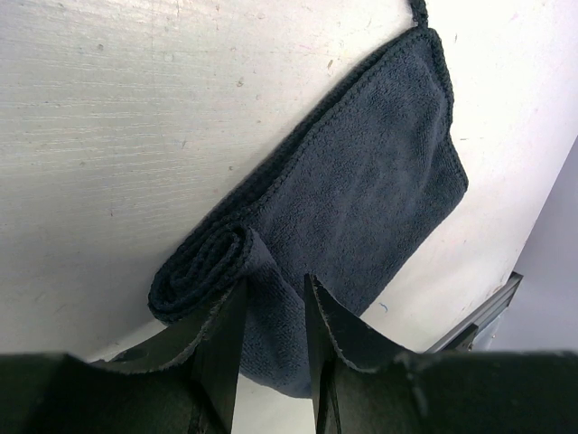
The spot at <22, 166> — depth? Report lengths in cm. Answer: Approx. 9.0 centimetres.
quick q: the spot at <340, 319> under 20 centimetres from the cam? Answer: Yes.
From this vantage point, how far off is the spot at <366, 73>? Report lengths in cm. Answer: Approx. 15.5 centimetres.
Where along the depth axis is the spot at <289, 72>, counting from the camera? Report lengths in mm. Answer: Approx. 133 millimetres.
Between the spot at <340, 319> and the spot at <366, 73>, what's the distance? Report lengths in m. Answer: Approx. 0.111 metres.
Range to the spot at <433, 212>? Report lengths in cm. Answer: Approx. 24.6 centimetres.
